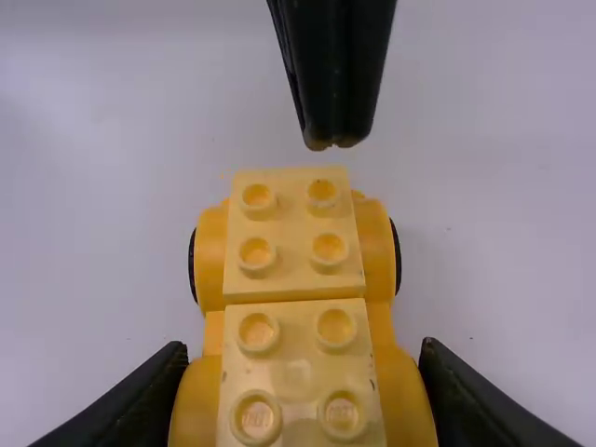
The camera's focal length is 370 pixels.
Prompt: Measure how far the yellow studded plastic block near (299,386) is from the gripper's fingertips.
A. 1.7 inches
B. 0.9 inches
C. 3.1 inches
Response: B

